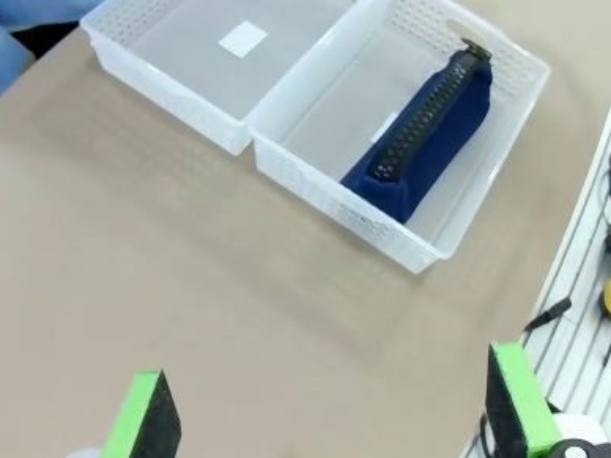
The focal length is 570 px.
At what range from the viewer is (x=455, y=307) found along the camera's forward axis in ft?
1.768

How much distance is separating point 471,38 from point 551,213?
22.0 cm

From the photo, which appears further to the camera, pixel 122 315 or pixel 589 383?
pixel 589 383

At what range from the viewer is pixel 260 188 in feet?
1.839

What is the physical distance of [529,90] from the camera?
0.593 m

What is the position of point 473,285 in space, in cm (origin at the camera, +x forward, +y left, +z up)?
(55.1, -16.7, -5.7)

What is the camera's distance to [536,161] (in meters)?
0.627

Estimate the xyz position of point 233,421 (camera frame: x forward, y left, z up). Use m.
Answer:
(0.467, 0.060, -0.164)

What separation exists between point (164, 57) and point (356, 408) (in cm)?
42.5

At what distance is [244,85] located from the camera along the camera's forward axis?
1.997 ft

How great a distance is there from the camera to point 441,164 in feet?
1.901

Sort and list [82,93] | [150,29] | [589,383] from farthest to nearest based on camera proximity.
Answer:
[589,383], [150,29], [82,93]

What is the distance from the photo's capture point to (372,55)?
65.4cm

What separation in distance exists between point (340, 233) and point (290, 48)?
9.34 inches

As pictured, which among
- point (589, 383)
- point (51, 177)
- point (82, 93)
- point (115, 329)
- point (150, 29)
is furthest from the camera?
point (589, 383)

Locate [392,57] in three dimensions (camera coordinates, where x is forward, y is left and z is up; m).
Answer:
(0.656, -0.105, 0.204)

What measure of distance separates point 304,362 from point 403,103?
1.027 feet

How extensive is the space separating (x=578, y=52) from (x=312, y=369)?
1.895 feet

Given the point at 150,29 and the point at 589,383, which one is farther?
the point at 589,383

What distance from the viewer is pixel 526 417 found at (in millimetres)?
105

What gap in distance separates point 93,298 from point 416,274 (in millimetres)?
304

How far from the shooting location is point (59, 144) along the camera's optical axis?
549 millimetres

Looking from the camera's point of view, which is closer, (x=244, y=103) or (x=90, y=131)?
(x=90, y=131)
